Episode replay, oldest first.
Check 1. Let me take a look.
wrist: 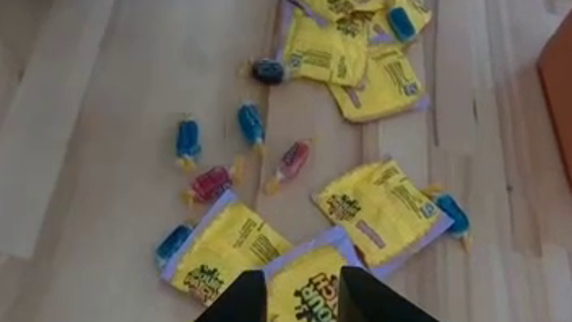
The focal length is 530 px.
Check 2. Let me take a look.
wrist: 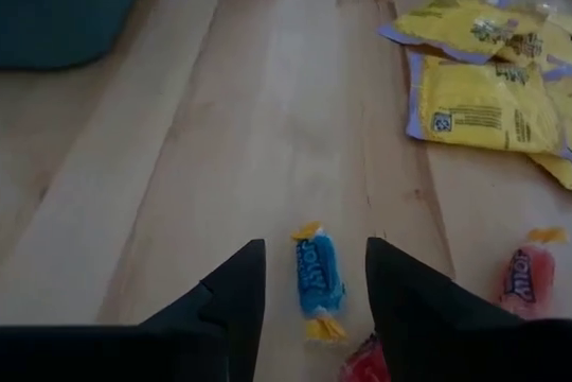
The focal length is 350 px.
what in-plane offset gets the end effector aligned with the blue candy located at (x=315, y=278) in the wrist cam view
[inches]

0.2 in to the right, then 0.7 in down

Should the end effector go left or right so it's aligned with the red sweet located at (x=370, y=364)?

right

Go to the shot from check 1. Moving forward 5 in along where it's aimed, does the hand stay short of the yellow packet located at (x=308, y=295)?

yes

